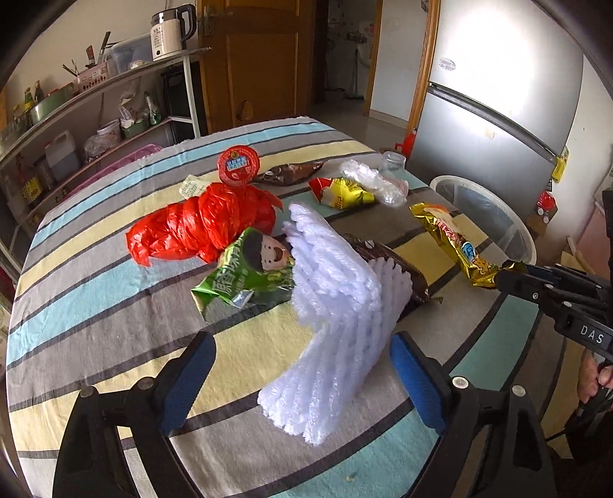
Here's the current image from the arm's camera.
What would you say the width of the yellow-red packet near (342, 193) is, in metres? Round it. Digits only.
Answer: 0.03
